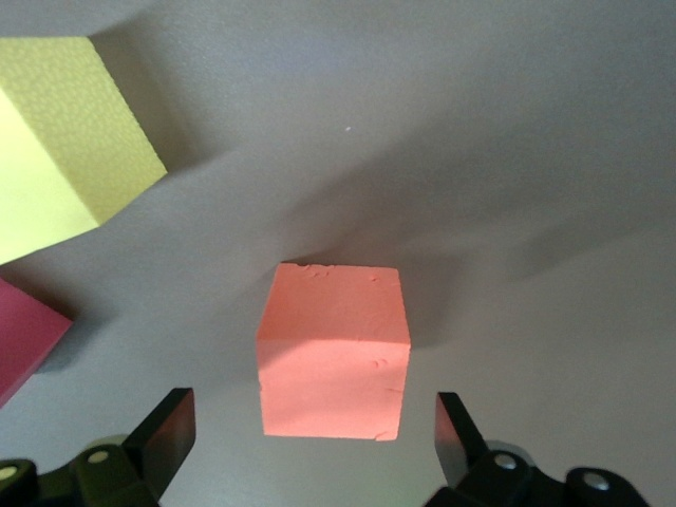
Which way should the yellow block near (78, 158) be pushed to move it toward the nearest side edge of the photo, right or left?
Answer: left
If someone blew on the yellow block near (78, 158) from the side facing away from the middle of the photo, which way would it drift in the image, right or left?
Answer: right
